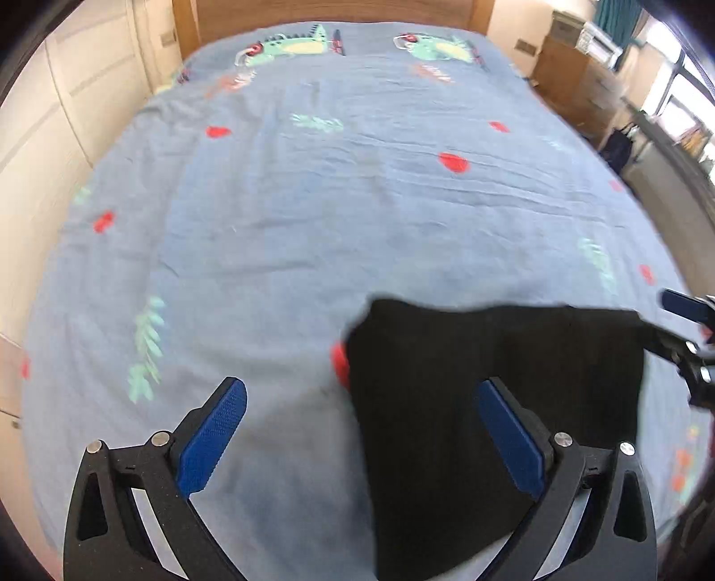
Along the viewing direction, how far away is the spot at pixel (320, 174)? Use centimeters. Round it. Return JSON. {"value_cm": 29}
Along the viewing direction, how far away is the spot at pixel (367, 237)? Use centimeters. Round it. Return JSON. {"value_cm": 25}
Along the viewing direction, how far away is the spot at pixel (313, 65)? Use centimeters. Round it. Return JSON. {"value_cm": 51}
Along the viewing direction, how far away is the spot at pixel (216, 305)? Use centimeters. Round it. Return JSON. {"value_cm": 21}
